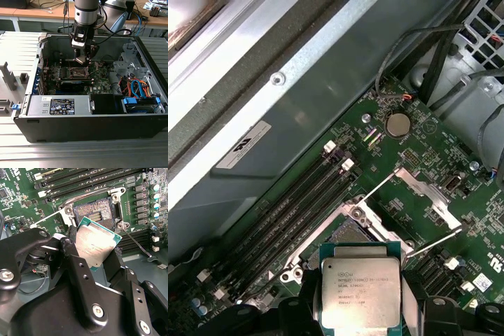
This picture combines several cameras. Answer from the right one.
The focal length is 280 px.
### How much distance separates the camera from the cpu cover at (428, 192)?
0.233 metres.

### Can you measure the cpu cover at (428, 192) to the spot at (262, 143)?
0.149 metres.

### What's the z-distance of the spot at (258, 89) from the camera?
0.093 metres.

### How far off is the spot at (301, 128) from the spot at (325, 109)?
0.025 metres.

